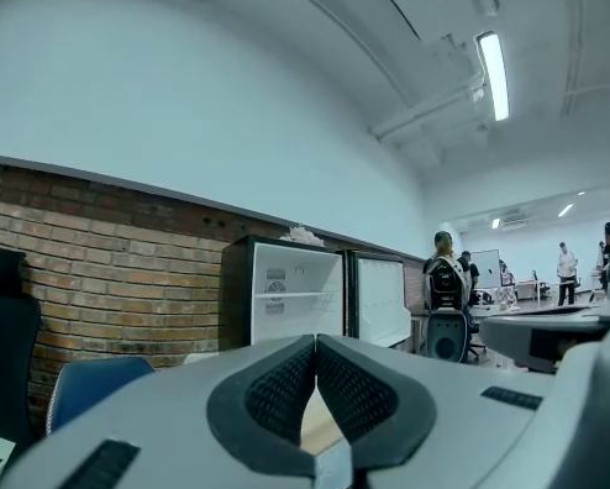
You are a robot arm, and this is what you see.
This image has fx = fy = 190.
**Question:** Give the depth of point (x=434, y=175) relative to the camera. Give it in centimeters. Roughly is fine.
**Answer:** 277 centimeters

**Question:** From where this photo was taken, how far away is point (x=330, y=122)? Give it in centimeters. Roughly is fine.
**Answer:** 143 centimeters

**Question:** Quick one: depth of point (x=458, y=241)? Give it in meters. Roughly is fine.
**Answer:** 4.10 meters

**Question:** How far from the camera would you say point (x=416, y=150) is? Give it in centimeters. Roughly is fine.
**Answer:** 246 centimeters

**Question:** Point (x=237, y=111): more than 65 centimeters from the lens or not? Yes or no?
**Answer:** yes

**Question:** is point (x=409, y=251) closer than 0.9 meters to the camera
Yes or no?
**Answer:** no

